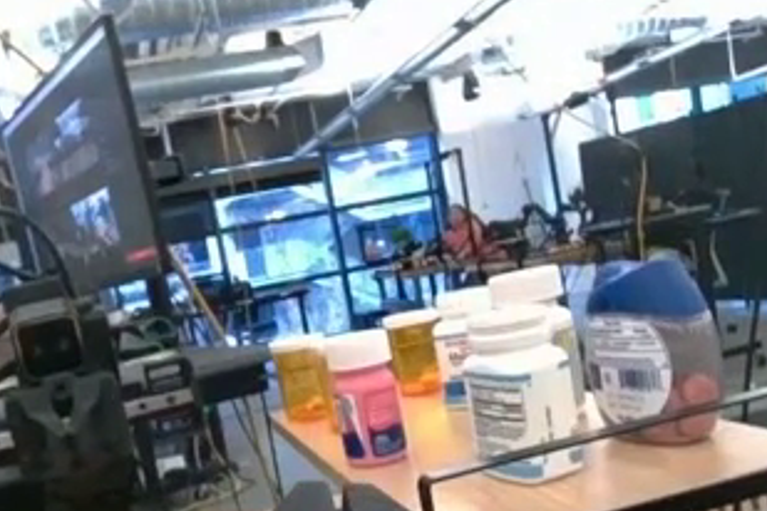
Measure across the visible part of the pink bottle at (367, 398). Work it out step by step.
Physical span ~ 3.9 cm
Edges: (335, 404), (399, 393)
Span in pixels = sqrt((399 - 335)**2 + (404 - 393)**2) = 65 px
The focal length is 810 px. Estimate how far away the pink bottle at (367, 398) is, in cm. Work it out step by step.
Distance = focal length * physical span / span in pixels = 810 * 3.9 / 65 = 48.6 cm
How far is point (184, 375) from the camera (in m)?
0.579
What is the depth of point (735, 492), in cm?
34.7
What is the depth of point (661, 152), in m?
4.407
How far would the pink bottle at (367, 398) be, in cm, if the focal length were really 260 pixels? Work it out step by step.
Distance = focal length * physical span / span in pixels = 260 * 3.9 / 65 = 15.6 cm
